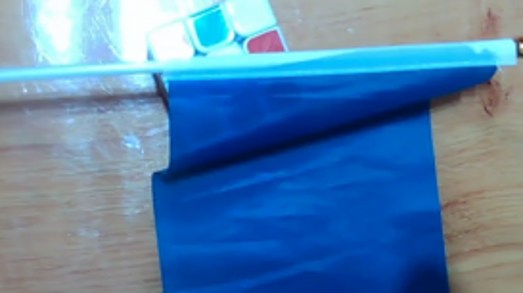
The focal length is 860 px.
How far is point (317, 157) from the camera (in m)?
0.424
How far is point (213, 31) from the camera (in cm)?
37.0
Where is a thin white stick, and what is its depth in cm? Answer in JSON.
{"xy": [466, 54], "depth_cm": 36.3}
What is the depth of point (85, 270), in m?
0.429
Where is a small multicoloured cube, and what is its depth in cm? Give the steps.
Position in the image: (232, 27)
Endpoints: (147, 36), (274, 18)
Span in pixels = √((274 − 147)² + (36 − 18)²) = 128 px
Actual span ≈ 5.5 cm
Distance from the camera = focal length × actual span ÷ span in pixels = 860 × 5.5 ÷ 128 = 37.0 cm
